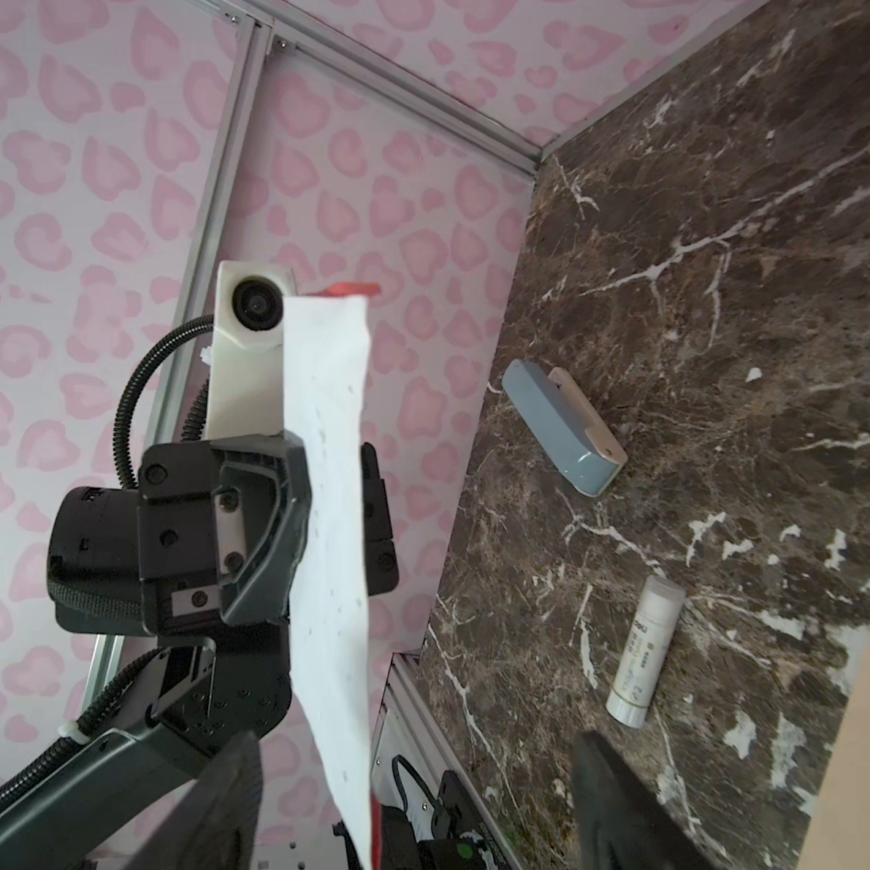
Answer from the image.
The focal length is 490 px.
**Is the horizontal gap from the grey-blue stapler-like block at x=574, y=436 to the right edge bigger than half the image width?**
No.

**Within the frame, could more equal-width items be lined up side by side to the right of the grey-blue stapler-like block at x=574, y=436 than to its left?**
No.

